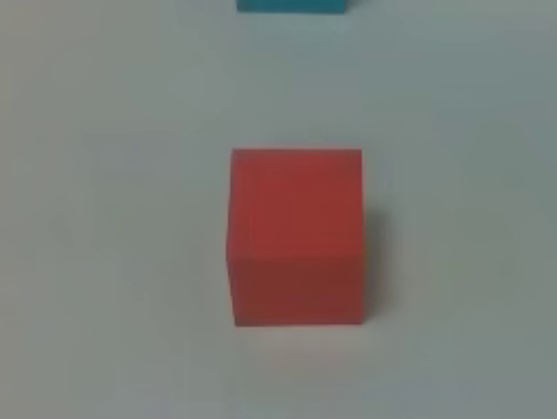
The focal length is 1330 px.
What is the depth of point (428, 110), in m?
0.479
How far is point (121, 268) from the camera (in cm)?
42.9
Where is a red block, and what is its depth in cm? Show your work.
Location: (297, 198)
Opposite edges: (296, 150), (296, 323)
Apparent size = 323 - 150 = 173 px
Physical size ~ 5.4 cm
Depth = focal length * physical size / apparent size = 1330 * 5.4 / 173 = 41.5 cm
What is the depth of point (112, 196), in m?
0.447
